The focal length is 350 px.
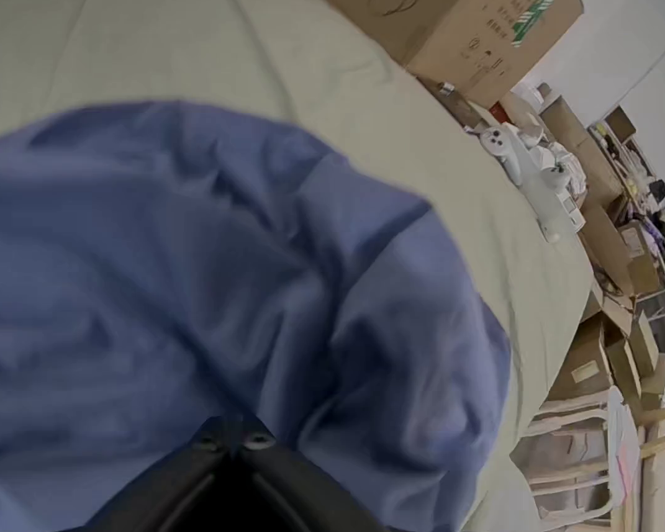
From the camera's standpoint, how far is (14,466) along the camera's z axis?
0.298ft

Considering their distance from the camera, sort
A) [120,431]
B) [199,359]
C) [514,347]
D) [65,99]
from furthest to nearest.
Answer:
1. [514,347]
2. [65,99]
3. [199,359]
4. [120,431]

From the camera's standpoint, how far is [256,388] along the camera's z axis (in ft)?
0.55

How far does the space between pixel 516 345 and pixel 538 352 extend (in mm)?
70

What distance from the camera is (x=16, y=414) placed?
0.10m

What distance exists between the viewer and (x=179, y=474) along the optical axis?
6.8 cm

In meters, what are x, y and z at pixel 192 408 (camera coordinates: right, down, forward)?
(-0.066, 0.071, 0.154)

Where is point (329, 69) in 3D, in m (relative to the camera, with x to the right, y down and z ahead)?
(0.010, -0.269, 0.444)

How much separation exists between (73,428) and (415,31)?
2.715ft

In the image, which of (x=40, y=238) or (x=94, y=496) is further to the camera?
(x=40, y=238)

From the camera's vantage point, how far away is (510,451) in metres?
0.30

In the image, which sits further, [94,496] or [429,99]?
[429,99]

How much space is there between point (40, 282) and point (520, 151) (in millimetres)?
851

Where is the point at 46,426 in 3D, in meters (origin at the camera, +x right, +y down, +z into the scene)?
(-0.121, 0.074, 0.109)

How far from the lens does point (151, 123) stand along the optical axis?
0.675 feet

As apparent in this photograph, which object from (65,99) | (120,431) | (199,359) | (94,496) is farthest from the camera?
(65,99)

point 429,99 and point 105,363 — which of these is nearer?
point 105,363

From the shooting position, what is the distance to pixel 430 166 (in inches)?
18.00

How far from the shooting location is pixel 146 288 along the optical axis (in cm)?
16.0

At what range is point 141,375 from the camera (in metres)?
0.15

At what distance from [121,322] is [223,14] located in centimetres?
44.3

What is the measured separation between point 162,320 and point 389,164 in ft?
1.00

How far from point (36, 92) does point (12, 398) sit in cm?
22.2
